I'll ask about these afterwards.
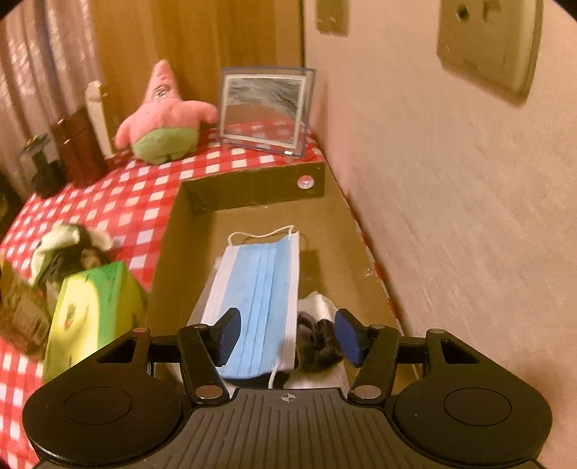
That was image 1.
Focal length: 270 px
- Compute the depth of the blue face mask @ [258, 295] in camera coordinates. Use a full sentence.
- By my estimate, the blue face mask @ [258, 295] is 10.1 inches from the camera.
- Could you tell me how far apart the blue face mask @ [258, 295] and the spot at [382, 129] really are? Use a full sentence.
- The spot at [382, 129] lies at a distance from the blue face mask @ [258, 295] of about 8.7 inches.
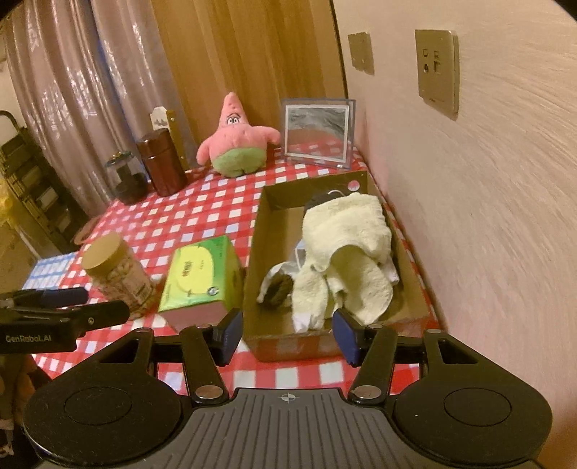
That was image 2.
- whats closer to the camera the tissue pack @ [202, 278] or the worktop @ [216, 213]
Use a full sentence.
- Between the worktop @ [216, 213] and the tissue pack @ [202, 278], the nearer to the camera turns out to be the tissue pack.
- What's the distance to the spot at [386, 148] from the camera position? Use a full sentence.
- Along the camera's viewing axis, the spot at [386, 148] is 18.4 inches out.
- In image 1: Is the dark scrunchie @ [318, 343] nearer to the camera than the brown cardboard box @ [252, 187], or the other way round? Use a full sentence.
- Of the brown cardboard box @ [252, 187] and the dark scrunchie @ [318, 343], nearest the camera position is the dark scrunchie.
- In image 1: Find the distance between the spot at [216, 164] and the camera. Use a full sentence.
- The z-distance from the camera to the spot at [216, 164] is 19.9 inches.
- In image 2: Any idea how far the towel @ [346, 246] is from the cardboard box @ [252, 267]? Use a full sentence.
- Between the towel @ [346, 246] and the cardboard box @ [252, 267], the distance is 5.4 inches.
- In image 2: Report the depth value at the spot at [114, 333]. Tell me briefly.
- The spot at [114, 333] is at a depth of 15.9 inches.
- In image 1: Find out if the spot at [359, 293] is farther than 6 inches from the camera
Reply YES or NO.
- YES.
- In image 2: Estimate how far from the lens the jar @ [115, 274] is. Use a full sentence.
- The z-distance from the camera to the jar @ [115, 274] is 14.4 inches.
